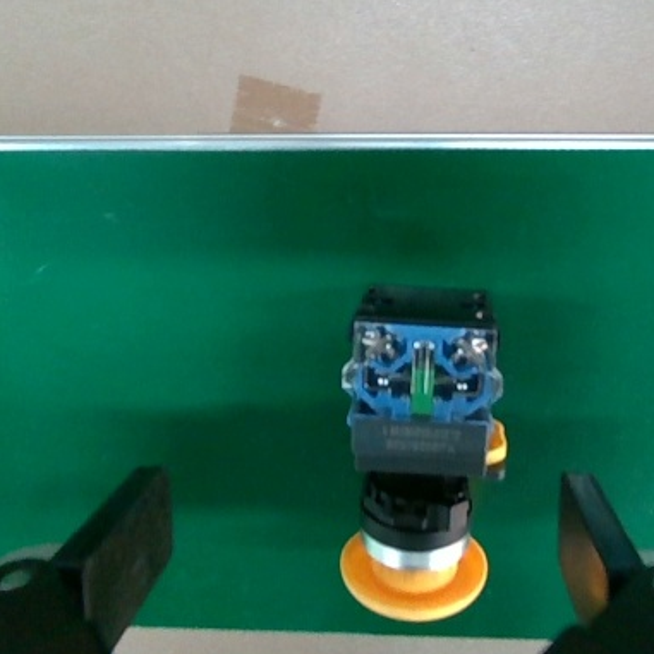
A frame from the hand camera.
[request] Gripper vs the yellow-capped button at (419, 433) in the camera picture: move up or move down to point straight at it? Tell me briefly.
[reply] Up, toward the yellow-capped button at (419, 433).
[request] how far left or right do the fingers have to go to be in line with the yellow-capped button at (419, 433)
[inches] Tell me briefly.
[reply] Approximately 0.5 in right.
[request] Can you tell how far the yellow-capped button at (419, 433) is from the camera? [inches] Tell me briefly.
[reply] The depth is 5.7 in.
